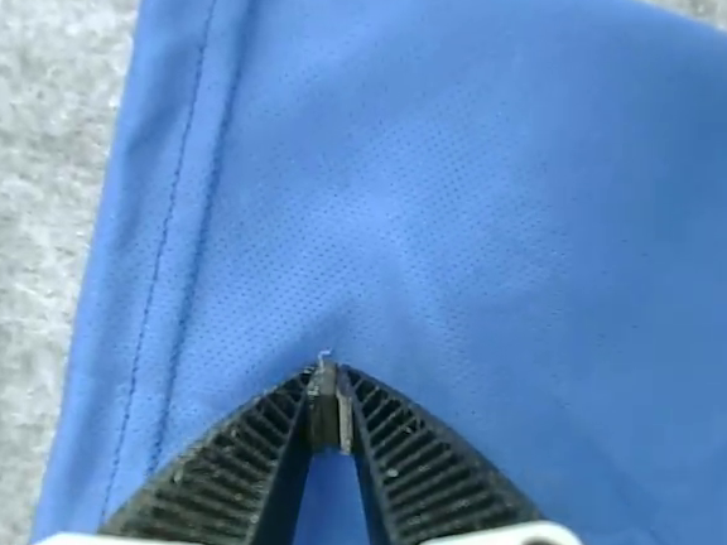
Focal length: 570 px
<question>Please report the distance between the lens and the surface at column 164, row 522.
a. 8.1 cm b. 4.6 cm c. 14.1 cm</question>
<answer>a. 8.1 cm</answer>
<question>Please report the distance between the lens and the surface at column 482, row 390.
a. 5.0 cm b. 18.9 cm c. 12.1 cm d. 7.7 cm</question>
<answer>c. 12.1 cm</answer>
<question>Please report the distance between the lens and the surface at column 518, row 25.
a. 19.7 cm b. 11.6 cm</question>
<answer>b. 11.6 cm</answer>
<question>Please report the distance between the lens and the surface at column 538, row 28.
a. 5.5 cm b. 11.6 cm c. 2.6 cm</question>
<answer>b. 11.6 cm</answer>
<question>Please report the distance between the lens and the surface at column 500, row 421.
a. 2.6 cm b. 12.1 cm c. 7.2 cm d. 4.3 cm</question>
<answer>b. 12.1 cm</answer>
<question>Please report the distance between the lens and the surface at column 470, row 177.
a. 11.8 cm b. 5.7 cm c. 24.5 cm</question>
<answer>a. 11.8 cm</answer>
